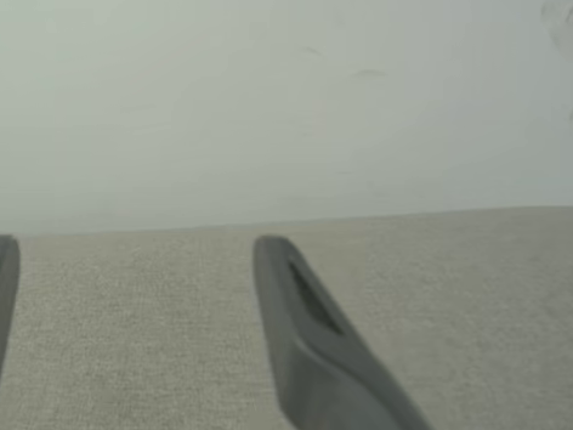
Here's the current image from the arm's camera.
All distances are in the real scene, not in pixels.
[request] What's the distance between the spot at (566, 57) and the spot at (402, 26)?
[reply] Approximately 155 mm.
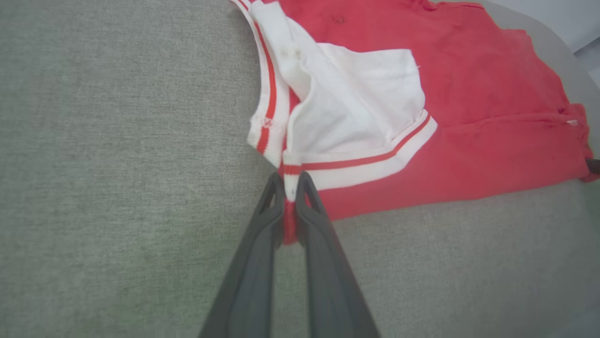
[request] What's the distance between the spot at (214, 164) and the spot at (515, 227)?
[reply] Approximately 258 mm.
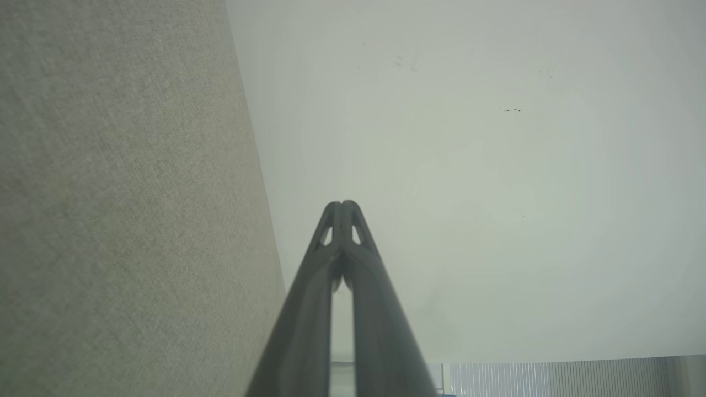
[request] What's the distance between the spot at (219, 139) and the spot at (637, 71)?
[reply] Approximately 722 mm.
